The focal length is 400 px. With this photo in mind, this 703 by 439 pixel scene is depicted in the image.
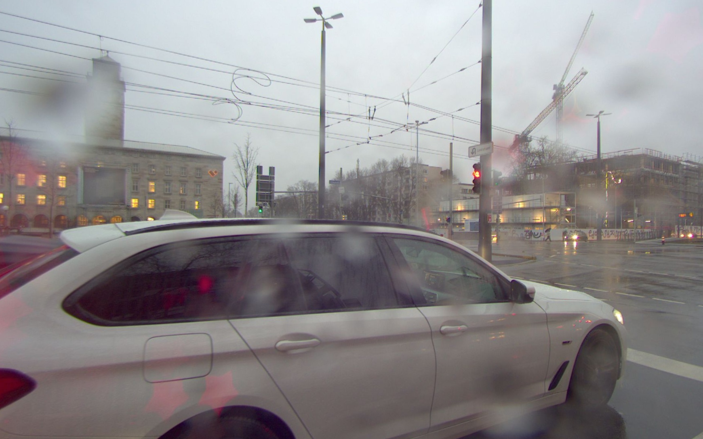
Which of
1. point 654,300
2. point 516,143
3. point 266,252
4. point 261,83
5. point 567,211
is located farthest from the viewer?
point 567,211

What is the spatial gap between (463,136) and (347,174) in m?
9.60

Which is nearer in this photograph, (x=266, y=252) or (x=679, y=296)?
(x=266, y=252)

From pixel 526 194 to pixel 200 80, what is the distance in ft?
271

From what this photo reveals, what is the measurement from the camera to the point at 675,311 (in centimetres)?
649

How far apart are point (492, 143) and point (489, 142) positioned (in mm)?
112

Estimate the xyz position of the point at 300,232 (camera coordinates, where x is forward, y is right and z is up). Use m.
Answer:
(2.22, -0.28, -0.07)

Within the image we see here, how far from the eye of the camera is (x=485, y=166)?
47.9 ft

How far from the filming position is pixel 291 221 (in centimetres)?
226

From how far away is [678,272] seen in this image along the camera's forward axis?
455 inches

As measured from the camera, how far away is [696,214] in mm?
58620

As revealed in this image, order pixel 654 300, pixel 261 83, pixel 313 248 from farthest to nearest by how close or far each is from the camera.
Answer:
1. pixel 654 300
2. pixel 313 248
3. pixel 261 83

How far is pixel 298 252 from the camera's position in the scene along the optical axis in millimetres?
2244

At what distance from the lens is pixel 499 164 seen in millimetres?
14389

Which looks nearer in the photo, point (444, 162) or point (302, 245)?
point (302, 245)

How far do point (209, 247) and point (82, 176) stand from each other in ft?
178

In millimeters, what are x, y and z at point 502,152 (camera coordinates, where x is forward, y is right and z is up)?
(14219, 5469, 2314)

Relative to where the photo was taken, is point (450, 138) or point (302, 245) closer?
point (302, 245)

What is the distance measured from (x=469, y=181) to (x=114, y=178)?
4660 cm

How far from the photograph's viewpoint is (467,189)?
14896 mm

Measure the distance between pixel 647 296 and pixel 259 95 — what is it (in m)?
8.64

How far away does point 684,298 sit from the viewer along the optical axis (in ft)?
24.7

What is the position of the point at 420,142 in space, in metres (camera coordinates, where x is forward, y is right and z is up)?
(15.14, 2.65, 2.82)
